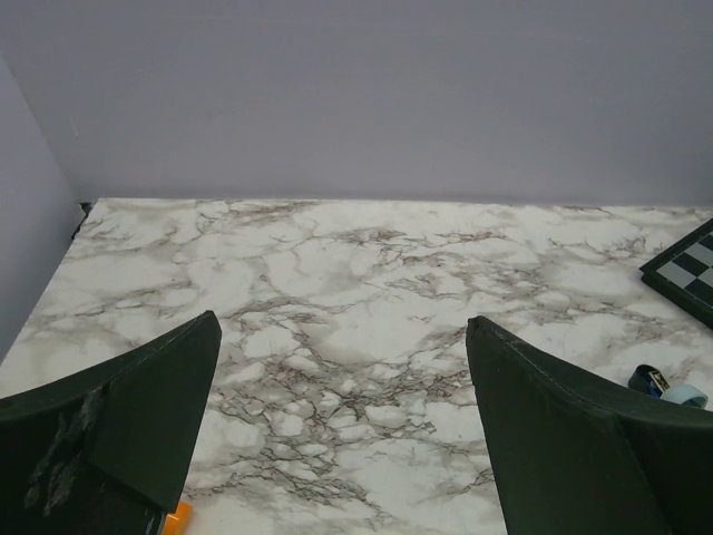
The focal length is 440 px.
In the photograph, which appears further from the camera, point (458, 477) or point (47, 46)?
point (47, 46)

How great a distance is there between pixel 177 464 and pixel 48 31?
56.7cm

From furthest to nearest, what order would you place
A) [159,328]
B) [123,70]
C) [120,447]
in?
[123,70] → [159,328] → [120,447]

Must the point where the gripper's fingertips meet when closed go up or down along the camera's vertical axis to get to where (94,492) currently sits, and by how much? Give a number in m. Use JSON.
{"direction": "down", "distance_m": 0.022}

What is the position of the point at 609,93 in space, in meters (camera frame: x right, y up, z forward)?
(0.327, 0.235, 0.564)

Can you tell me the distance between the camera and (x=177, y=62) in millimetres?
511

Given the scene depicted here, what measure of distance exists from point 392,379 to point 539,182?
40.0cm

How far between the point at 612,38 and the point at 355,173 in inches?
13.97

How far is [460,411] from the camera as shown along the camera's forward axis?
42.7cm

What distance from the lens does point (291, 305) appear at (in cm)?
50.7

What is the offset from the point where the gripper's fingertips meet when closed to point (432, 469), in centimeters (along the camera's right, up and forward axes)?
(7.2, -15.7, 23.8)

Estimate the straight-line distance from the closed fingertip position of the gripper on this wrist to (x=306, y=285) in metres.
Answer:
0.384

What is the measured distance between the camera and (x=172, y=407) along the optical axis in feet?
0.367

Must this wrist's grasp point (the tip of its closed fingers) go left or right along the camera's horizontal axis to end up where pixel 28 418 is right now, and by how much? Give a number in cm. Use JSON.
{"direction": "left", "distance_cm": 4.4}

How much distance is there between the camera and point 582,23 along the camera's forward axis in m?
0.503

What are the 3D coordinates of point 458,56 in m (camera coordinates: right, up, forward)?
(0.119, 0.261, 0.523)

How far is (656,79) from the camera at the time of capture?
554mm

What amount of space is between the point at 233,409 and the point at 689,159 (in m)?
0.718

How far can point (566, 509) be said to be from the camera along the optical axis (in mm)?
80

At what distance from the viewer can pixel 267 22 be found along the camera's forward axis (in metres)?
0.486

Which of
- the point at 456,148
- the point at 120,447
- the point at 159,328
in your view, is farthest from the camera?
the point at 456,148

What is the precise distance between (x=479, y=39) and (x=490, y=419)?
51.0 cm

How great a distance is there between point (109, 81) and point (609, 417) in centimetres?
62.2

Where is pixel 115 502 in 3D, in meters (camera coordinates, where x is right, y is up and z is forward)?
(-0.049, -0.046, 0.086)

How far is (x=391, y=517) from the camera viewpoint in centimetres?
35.8

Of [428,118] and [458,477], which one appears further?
[428,118]

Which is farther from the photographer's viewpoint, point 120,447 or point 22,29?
point 22,29
